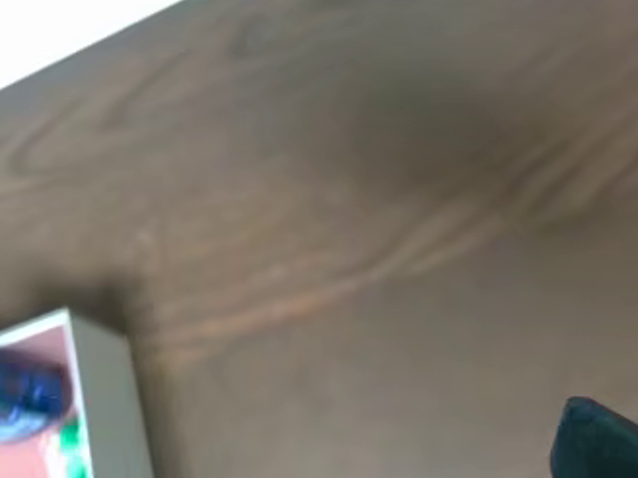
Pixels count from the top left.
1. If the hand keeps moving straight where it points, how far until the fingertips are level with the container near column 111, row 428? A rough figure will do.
25 cm
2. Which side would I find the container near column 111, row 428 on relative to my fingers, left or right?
left
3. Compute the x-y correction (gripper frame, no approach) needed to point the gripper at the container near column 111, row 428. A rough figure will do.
left by 9 cm, down by 23 cm
